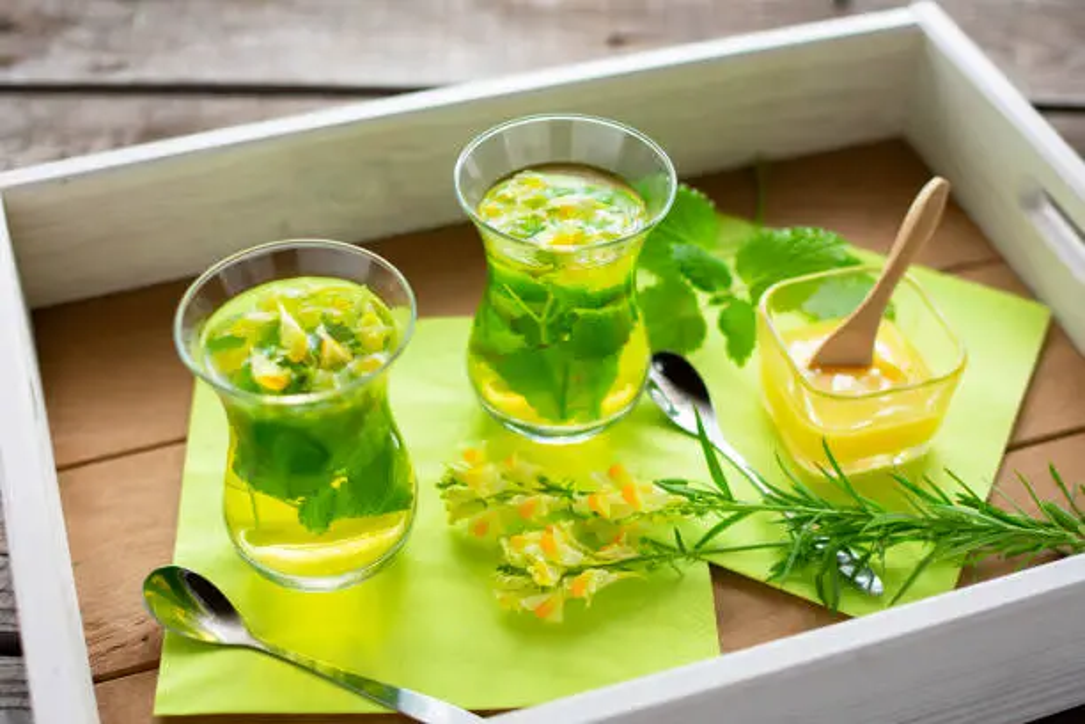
Along whichever side is longest, how long is the short tulip-shaped glass at 305,407, in cm? -> 10.4
The short tulip-shaped glass at 305,407 from the wooden spoon at 897,263, distance, in cm? -> 21.2
Does a 10 cm opening suffice to grasp the small glass bowl across its width? (yes/no) -> Yes.
